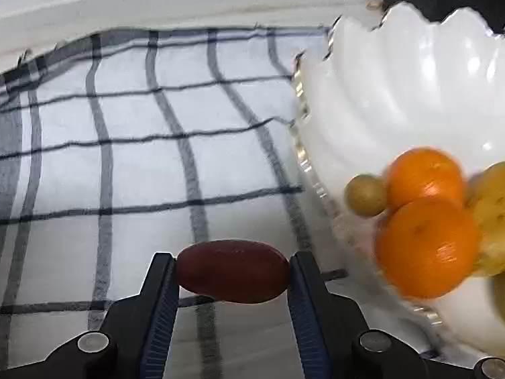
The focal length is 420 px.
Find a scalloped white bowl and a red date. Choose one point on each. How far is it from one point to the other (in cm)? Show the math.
Scalloped white bowl: pixel (462, 89), depth: about 28.4 cm
Red date: pixel (235, 270), depth: about 11.6 cm
Difference across the image: about 19.7 cm
Depth difference = 28.4 - 11.6 = 16.8 cm
Distance = sqrt(difference across the image^2 + depth difference^2) = sqrt(19.7^2 + 16.8^2) = 25.9 cm
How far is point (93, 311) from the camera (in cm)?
19.2
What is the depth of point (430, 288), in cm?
15.6
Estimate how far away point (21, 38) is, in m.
0.386
